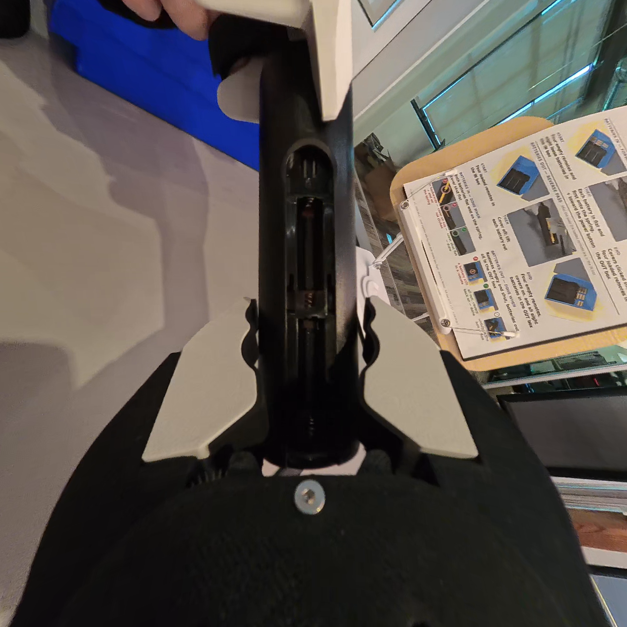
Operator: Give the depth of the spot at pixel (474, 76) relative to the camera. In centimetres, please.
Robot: about 337.8 cm
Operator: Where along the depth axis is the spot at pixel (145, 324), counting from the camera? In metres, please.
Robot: about 0.208 m
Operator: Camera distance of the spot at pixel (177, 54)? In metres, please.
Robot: about 0.222 m
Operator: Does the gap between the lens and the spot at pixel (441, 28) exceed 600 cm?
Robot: no
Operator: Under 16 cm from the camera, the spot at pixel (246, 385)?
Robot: yes
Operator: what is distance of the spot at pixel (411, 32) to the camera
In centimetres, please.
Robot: about 252.7 cm
